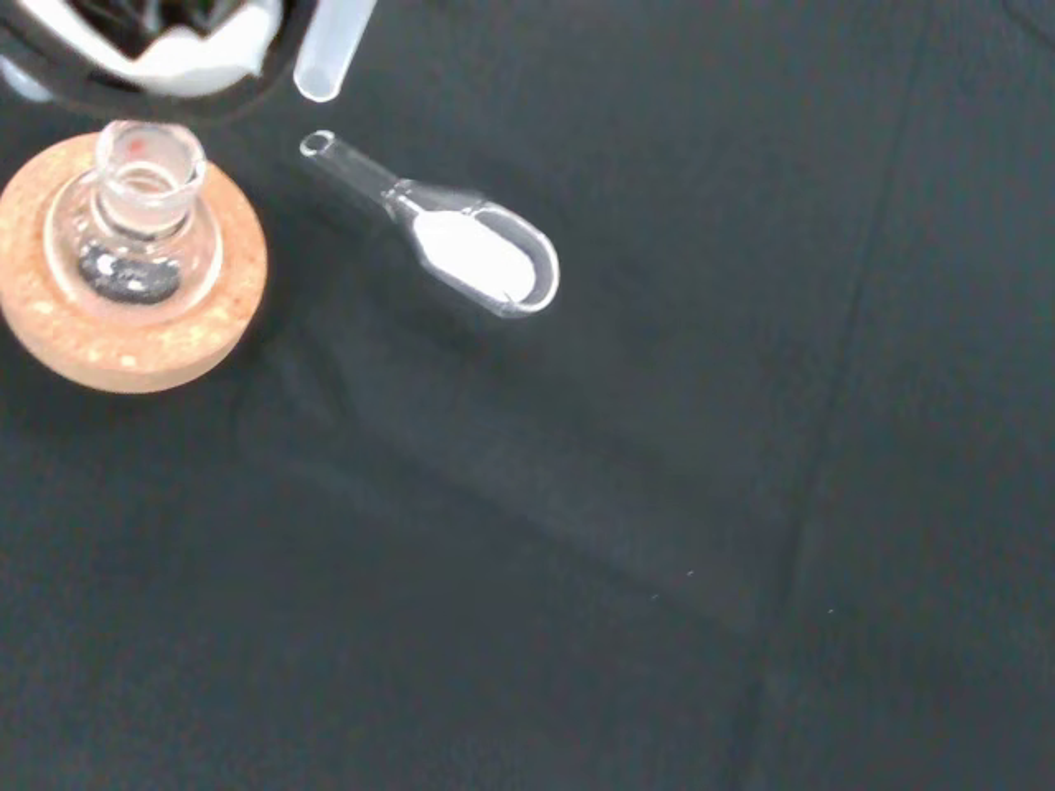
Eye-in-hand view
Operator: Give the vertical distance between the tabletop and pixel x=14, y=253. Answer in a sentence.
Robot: Pixel x=14, y=253 is 2.6 cm above the tabletop.
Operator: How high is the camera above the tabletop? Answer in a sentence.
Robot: The lens's height over the tabletop is 34.2 cm.
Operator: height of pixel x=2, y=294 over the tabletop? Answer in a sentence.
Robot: Relative to the tabletop, the height of pixel x=2, y=294 is 2.2 cm.
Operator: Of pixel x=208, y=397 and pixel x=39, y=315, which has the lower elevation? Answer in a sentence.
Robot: Of pixel x=208, y=397 and pixel x=39, y=315, pixel x=208, y=397 is lower.
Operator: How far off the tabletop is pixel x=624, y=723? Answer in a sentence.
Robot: Relative to the tabletop, the height of pixel x=624, y=723 is 0.0 cm.
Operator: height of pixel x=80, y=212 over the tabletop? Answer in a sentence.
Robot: Measured up from the tabletop, pixel x=80, y=212 is at 3.9 cm.
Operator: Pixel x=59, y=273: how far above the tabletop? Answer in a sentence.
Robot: Relative to the tabletop, the height of pixel x=59, y=273 is 2.8 cm.
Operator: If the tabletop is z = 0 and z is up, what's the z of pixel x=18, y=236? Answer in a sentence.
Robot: Measured up from the tabletop, pixel x=18, y=236 is at 2.6 cm.
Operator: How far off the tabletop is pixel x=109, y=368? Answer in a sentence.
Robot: Relative to the tabletop, the height of pixel x=109, y=368 is 2.6 cm.
